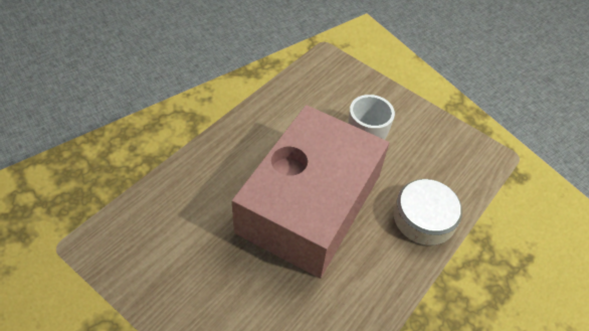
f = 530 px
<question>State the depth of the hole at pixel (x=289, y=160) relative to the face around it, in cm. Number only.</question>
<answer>2.4</answer>
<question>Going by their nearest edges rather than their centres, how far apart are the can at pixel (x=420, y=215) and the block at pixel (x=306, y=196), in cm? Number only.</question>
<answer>3.7</answer>
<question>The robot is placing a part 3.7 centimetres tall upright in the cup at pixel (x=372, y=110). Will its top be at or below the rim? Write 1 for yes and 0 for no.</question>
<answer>1</answer>
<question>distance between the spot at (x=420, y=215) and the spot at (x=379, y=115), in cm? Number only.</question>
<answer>17.4</answer>
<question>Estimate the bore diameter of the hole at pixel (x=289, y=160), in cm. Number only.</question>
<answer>4.5</answer>
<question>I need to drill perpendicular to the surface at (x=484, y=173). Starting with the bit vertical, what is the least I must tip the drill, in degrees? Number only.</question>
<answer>0</answer>
